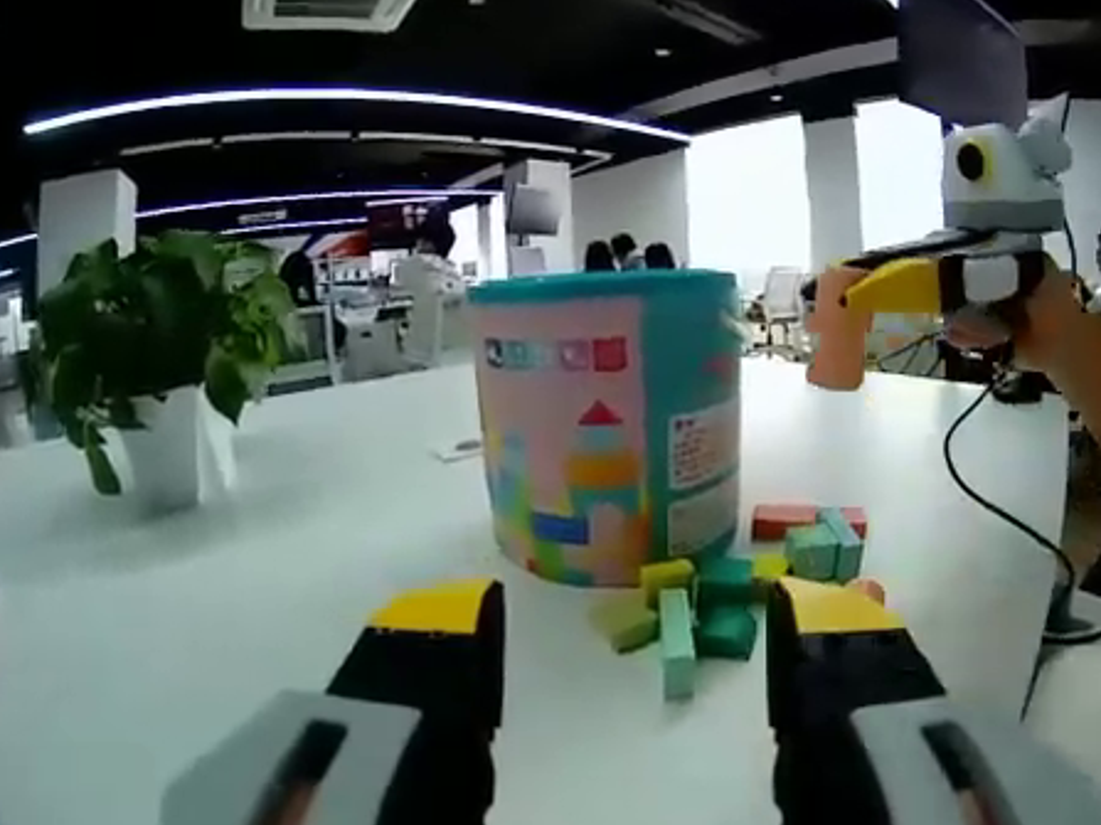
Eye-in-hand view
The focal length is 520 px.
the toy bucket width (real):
17.1 centimeters
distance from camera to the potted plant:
35.8 centimeters
